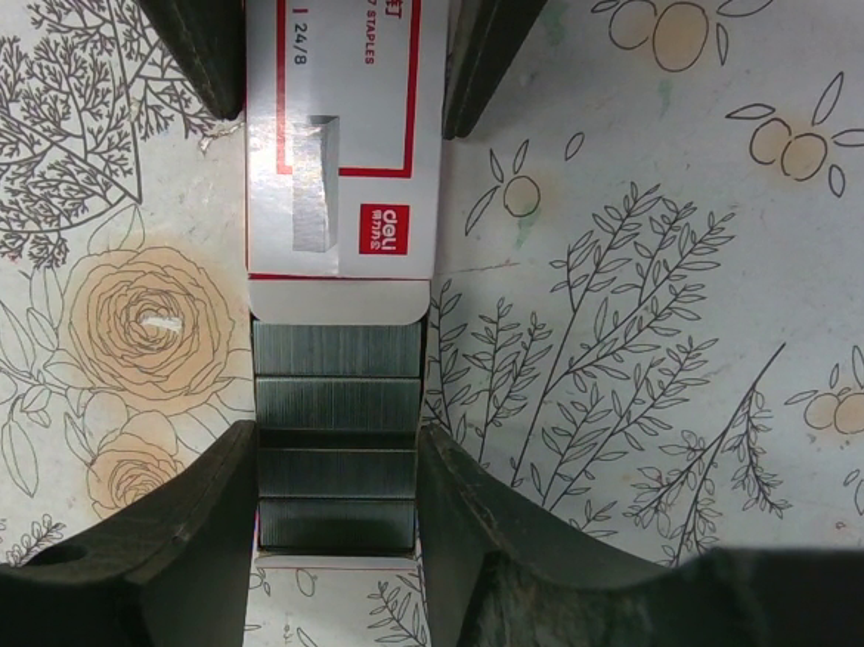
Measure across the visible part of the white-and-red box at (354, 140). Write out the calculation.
True span ≈ 3.8 cm
Edge pixels: (247, 140), (440, 140)
Span in the image = 440 - 247 = 193 px
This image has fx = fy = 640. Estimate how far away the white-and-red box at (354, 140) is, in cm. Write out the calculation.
Depth = focal length * true span / span in the image = 640 * 3.8 / 193 = 12.6 cm
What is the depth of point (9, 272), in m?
0.146
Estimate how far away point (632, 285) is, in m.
0.141
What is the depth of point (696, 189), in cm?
13.5
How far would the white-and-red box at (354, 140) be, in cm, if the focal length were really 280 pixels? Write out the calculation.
Depth = focal length * true span / span in the image = 280 * 3.8 / 193 = 5.5 cm
